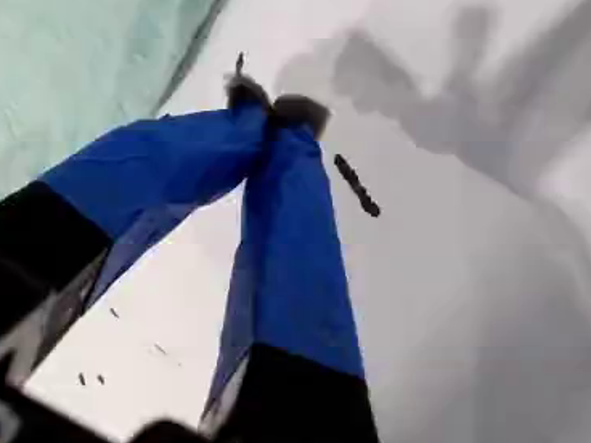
From this vantage point, how far off is pixel (x=158, y=384) in millimeters? Just the number.
Answer: 244
What is the depth value of pixel (x=442, y=95) in millimeters? Just the number.
Answer: 166
Relative to the camera, is pixel (x=561, y=305) nearer than pixel (x=175, y=305)? Answer yes or no.
Answer: yes
What depth does the camera see pixel (x=476, y=156) at in millimeters? Just the number.
Answer: 166
Determine whether pixel (x=376, y=254) is located at a distance greater than 100 millimeters from the camera. Answer yes or no.
Answer: yes
What depth would a depth sensor at the camera report for pixel (x=426, y=117) in millimeters? Just the number.
Answer: 169
